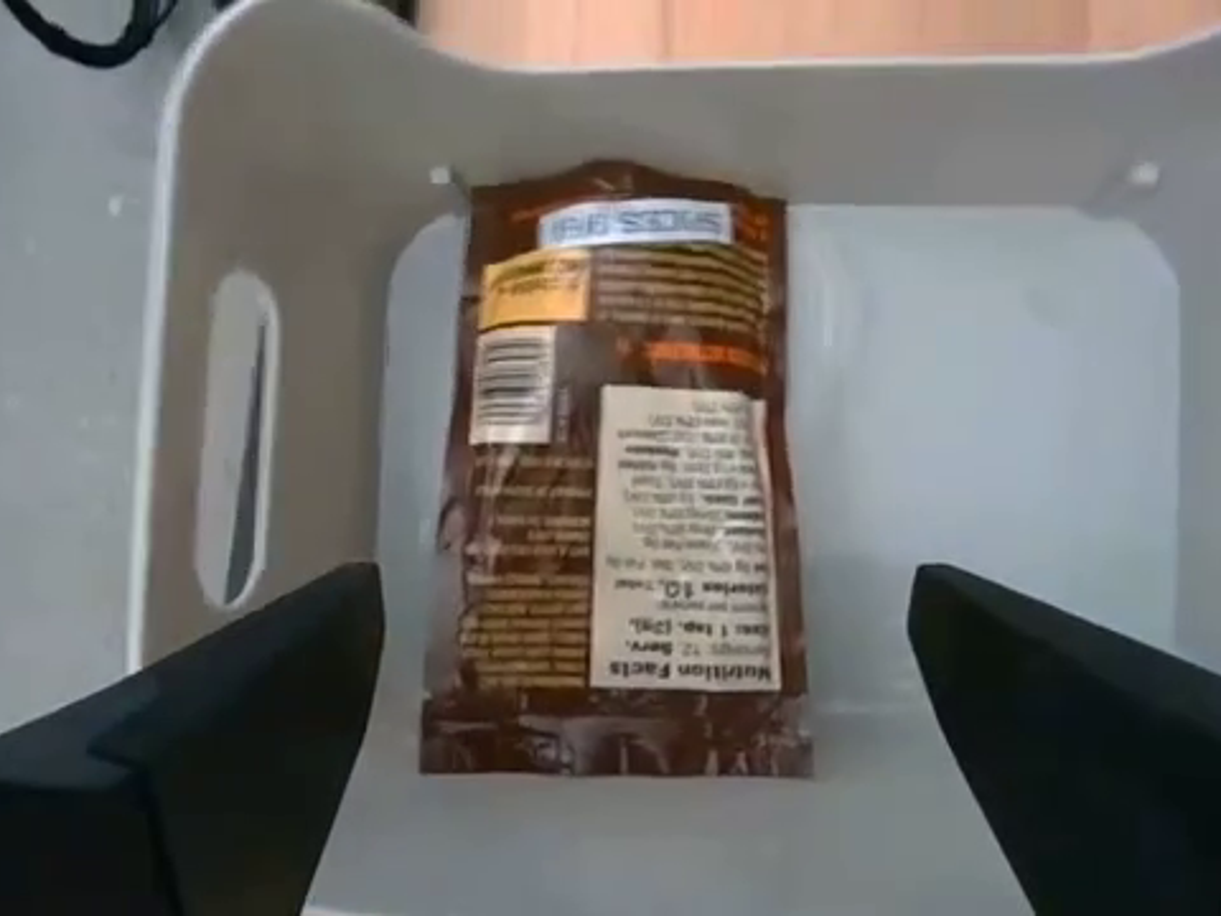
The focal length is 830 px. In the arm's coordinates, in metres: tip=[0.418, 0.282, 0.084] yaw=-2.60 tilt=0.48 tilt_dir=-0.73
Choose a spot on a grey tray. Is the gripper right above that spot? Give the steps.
Grey tray: at (296, 176)
Spot straight below the gripper: (670, 592)
Gap right in the picture ≈ -0.065 m
Gap up in the picture ≈ 0.076 m
Picture right, in the arm's axes = (cos(yaw), sin(yaw)) = (cos(-2.60), sin(-2.60)) = (-0.857, -0.516)
Picture up, in the arm's axes = (-sin(yaw), cos(yaw)) = (0.516, -0.857)
Move = gap right × picture right + gap up × picture up = -0.065 × (-0.857, -0.516) + 0.076 × (0.516, -0.857) = (0.095, -0.032) m
Target = tip + move = (0.418, 0.282) + (0.095, -0.032) = (0.513, 0.250) m
Length of the move = √(0.095² + (-0.032)²) = 0.100 m
Lined up (within 0.02 m)? 0.100 ≥ 0.02, so no
